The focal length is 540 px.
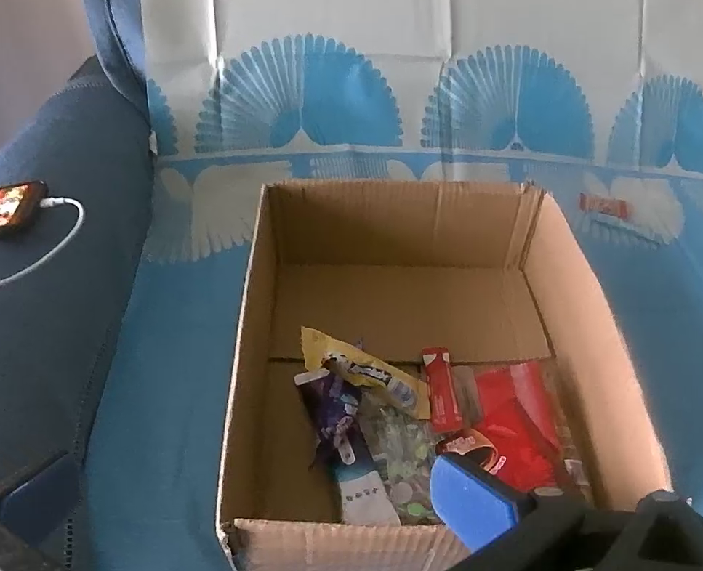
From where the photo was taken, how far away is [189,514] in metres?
0.39

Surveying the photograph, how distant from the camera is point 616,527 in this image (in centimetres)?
8.6

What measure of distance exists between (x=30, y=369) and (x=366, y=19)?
581 millimetres

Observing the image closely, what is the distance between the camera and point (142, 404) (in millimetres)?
473

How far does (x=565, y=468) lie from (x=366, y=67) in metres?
0.54

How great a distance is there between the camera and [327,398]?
41.3 cm

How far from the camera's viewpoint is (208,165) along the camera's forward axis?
0.69 meters

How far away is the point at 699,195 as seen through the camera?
74.9cm

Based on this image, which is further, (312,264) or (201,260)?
(201,260)

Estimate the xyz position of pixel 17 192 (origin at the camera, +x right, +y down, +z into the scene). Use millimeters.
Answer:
(-309, -94, 435)

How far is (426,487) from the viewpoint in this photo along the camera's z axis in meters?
0.38

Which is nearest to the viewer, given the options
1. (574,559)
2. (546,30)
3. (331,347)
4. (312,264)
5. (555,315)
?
(574,559)

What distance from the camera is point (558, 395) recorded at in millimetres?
455

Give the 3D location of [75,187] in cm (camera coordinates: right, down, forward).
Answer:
(-28.1, -10.7, 50.4)

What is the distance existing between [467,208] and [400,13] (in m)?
0.32

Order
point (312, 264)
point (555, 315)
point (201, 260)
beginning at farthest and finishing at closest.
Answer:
point (201, 260)
point (312, 264)
point (555, 315)

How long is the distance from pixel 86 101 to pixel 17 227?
30.8 centimetres

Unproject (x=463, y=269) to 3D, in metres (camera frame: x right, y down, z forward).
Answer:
(0.121, -0.018, 0.578)

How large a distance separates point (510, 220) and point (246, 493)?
37.0cm

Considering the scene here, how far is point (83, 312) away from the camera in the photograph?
45.5cm

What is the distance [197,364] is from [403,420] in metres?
0.21

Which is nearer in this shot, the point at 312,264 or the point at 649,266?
the point at 312,264

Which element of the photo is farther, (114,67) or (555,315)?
(114,67)
